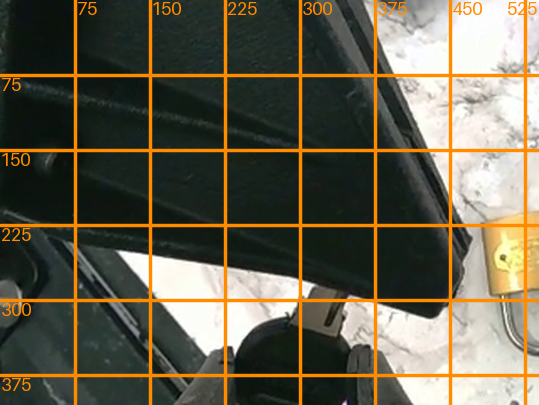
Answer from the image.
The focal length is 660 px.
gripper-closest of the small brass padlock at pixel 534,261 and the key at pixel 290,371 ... The key
